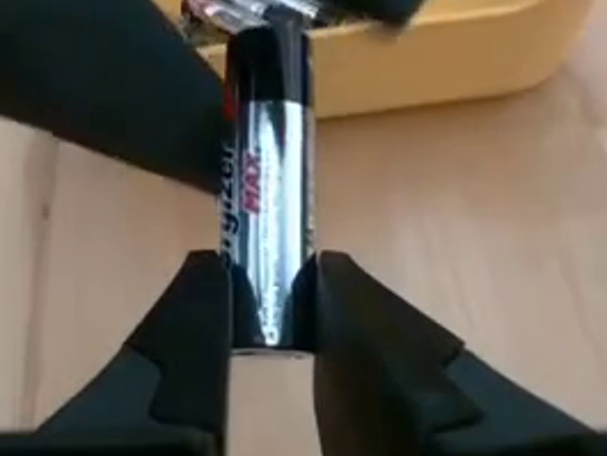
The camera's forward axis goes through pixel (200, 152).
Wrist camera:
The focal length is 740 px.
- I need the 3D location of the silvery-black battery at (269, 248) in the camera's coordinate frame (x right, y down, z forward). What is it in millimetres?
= [9, 13, 99]
